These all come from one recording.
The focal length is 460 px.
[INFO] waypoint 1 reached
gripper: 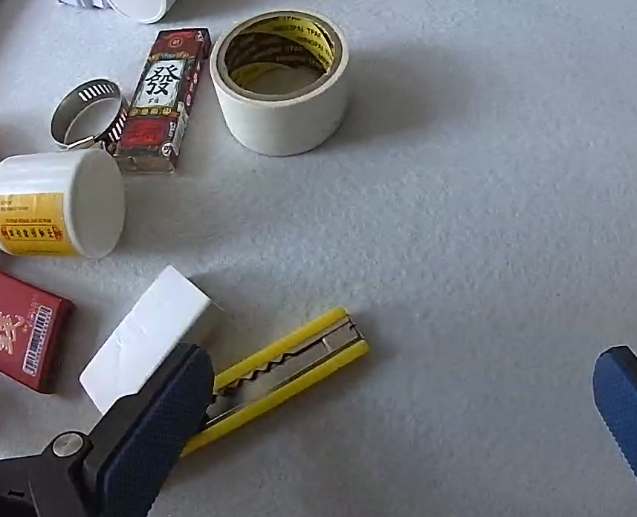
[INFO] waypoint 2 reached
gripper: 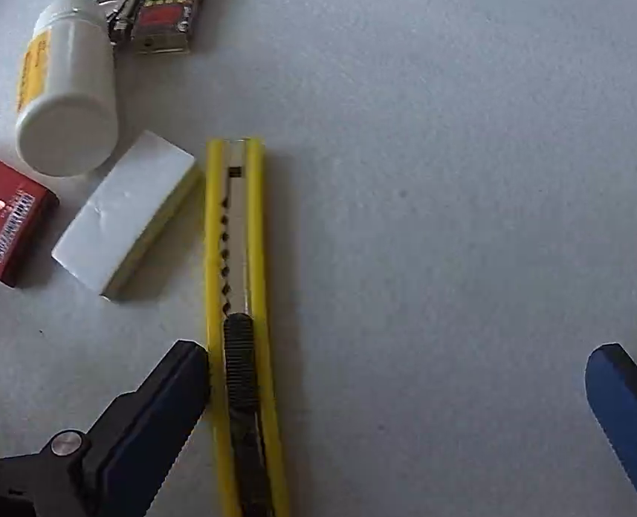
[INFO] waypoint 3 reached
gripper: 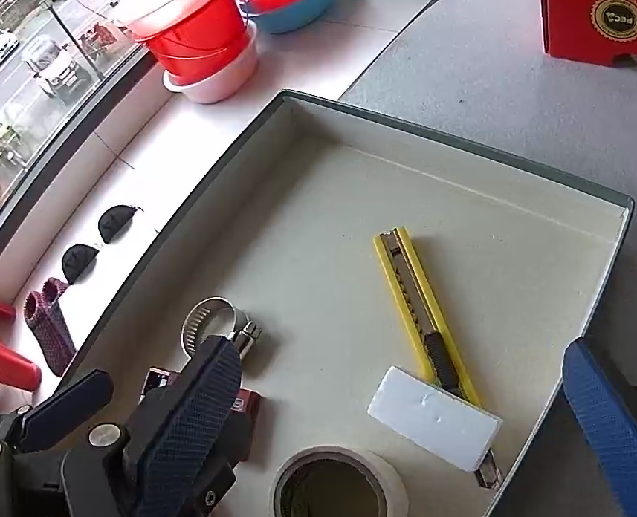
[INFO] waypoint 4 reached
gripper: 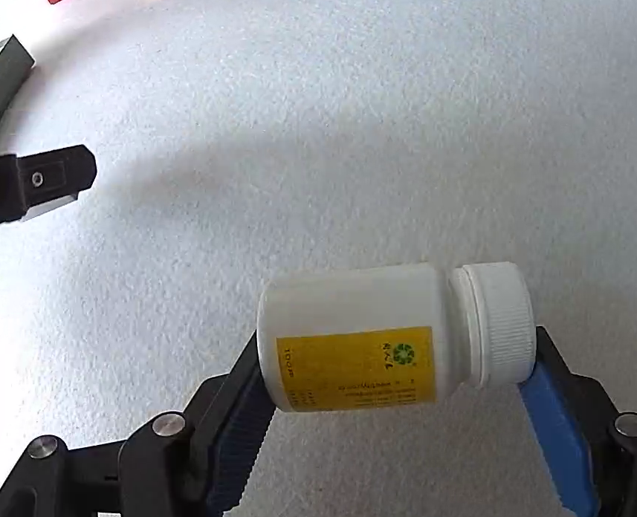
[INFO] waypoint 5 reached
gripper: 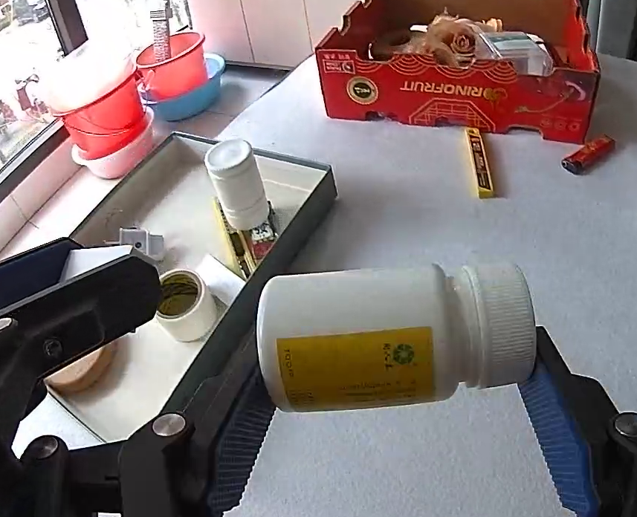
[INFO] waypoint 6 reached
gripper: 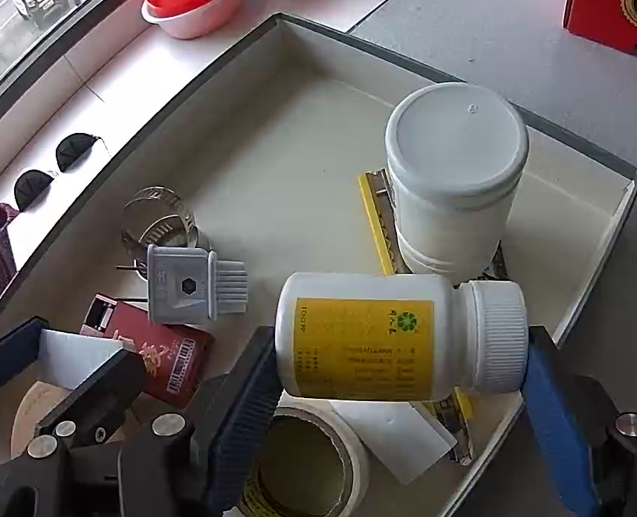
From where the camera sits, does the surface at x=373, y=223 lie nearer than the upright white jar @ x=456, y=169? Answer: No
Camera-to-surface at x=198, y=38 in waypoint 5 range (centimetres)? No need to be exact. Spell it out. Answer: One hundred fifty-three centimetres
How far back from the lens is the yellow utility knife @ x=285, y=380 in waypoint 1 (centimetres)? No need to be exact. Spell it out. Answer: Thirteen centimetres
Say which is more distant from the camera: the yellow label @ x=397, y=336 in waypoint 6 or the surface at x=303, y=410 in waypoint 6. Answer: The surface at x=303, y=410 in waypoint 6
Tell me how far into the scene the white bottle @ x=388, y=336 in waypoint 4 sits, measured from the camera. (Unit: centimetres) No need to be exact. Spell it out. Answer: Nine centimetres
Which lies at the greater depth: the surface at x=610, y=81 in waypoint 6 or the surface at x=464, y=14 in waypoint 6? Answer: The surface at x=464, y=14 in waypoint 6
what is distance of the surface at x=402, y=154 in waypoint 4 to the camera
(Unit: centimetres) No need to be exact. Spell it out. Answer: Seventeen centimetres
